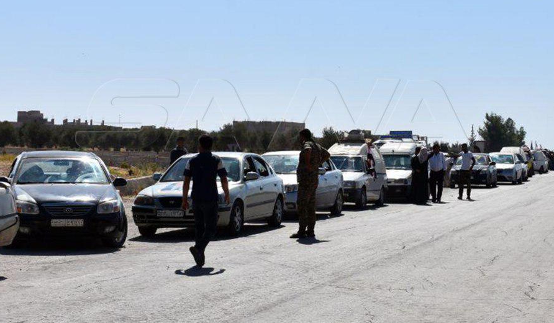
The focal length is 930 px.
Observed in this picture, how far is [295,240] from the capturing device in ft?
53.8

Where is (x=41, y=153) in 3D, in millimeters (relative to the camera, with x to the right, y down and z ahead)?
(-4118, -147, 16163)

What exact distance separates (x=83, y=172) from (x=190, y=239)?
229 cm

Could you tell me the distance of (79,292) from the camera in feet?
32.9

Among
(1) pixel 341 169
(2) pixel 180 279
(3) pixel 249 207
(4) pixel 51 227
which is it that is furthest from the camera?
(1) pixel 341 169

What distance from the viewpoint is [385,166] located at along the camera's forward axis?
30665 millimetres

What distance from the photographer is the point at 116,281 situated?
35.8ft

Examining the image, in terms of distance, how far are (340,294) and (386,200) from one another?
2243 cm

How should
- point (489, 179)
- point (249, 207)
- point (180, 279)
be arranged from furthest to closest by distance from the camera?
point (489, 179) > point (249, 207) > point (180, 279)

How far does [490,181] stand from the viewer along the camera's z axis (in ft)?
143

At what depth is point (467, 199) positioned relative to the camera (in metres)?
32.3

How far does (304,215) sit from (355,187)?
31.2 ft

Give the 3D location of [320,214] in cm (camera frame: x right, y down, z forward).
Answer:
(115, 139, 2428)

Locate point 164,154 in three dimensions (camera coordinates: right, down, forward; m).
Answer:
(-9.58, -0.55, 78.68)

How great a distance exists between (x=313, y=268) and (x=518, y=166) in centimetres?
3974

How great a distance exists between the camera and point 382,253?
46.2 ft

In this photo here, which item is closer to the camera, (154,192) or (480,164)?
(154,192)

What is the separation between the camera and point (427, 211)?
25.4 m

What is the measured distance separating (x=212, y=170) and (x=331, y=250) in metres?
2.80

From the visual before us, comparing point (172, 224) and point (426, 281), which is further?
point (172, 224)

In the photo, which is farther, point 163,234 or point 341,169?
point 341,169

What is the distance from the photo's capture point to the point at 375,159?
2861 centimetres

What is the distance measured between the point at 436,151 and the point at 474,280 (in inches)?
774
